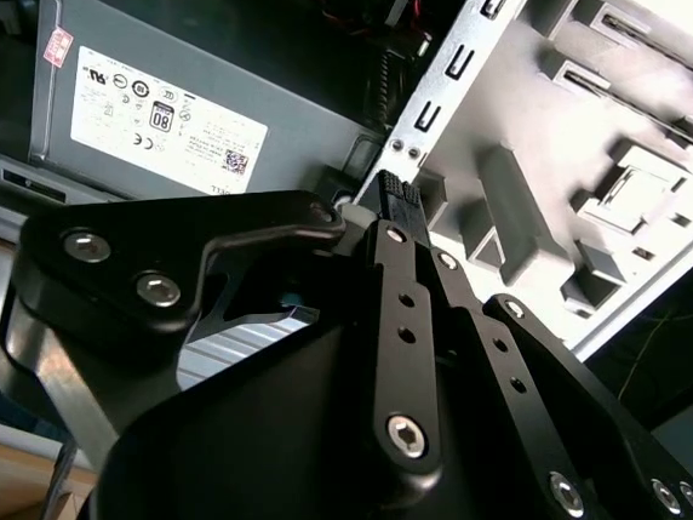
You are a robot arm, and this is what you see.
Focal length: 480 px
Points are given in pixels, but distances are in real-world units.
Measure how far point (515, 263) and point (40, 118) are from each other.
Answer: about 235 mm
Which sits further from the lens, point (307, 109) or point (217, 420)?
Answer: point (307, 109)
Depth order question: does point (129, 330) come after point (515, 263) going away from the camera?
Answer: nope
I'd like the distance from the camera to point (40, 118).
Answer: about 204 mm
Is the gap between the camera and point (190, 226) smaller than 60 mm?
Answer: nope
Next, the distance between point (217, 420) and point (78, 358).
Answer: about 24 mm
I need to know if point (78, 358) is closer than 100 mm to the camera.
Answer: yep
